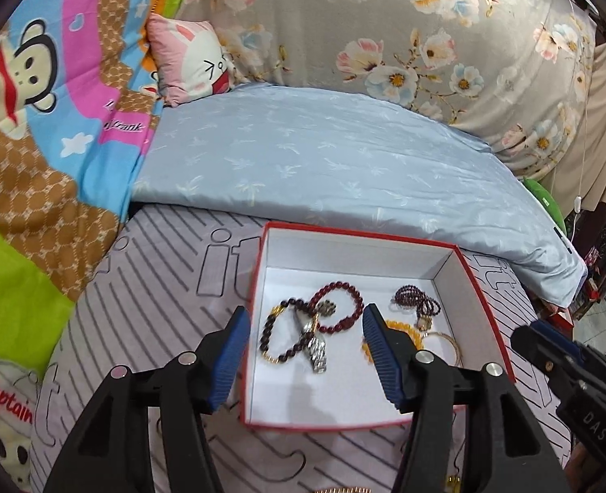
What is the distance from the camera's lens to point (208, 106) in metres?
0.608

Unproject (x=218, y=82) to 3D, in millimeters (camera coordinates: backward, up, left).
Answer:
(-717, 584, 304)

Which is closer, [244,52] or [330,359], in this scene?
[330,359]

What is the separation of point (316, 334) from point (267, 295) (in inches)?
2.62

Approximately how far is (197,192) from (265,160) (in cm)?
13.4

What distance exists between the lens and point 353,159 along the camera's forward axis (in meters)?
0.455

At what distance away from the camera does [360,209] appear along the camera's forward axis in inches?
13.13

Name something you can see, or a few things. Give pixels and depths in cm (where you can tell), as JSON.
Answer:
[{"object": "dark red bead bracelet", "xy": [347, 301]}, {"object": "thin gold bangle", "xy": [448, 338]}, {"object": "purple bead strand", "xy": [418, 299]}, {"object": "light blue pillow", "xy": [325, 159], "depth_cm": 43.1}, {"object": "gold chain", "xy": [345, 491]}, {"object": "black bead bracelet", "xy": [276, 333]}]

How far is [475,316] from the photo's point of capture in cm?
21.2

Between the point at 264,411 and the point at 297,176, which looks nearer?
the point at 264,411

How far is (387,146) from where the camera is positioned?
56.7 centimetres

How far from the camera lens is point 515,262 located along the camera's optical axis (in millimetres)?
376

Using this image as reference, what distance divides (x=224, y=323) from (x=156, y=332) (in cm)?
7.0

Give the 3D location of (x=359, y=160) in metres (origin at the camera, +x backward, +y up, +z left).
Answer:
(-0.460, 0.169, -0.111)

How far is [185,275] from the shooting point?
0.253 m

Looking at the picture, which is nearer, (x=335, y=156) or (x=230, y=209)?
(x=230, y=209)

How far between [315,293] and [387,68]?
0.973 metres

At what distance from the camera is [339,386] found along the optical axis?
19.4cm
